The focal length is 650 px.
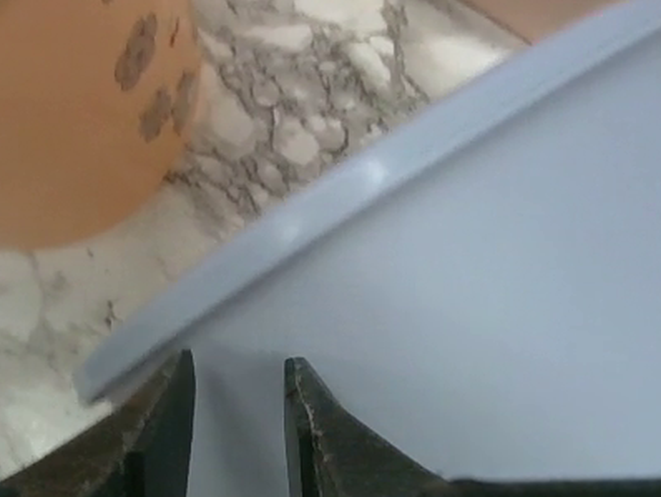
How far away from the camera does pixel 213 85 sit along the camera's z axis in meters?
0.402

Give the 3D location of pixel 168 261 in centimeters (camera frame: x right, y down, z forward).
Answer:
(-9.6, 0.8, 37.9)

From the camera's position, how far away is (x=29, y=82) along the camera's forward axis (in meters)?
0.202

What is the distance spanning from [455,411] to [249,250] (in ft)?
0.202

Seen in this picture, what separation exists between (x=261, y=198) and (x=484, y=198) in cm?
24.6

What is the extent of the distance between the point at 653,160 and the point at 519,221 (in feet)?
0.126

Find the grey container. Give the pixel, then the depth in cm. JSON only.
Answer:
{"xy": [523, 251], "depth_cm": 15.7}

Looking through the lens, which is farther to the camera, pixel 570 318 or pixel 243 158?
pixel 243 158

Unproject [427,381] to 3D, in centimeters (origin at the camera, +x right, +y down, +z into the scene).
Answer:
(2.2, 3.1, 15.3)

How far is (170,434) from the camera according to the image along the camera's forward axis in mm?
118

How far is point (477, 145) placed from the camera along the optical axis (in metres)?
0.154

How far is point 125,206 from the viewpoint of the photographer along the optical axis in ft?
1.162

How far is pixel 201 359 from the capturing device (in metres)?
0.150

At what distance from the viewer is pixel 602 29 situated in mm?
153

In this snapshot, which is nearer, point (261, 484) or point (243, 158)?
point (261, 484)

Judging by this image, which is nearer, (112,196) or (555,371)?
(555,371)

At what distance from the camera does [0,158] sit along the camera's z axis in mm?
226

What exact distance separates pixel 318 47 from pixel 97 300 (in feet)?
0.669
